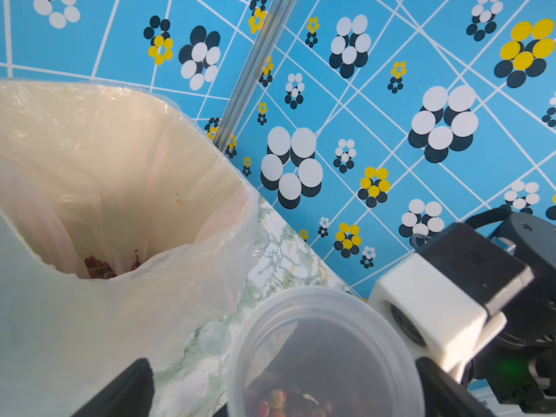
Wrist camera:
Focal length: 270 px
<question>Hey, is the lid at column 327, row 402 within 1 cm of your fingertips right now?</question>
<answer>nope</answer>
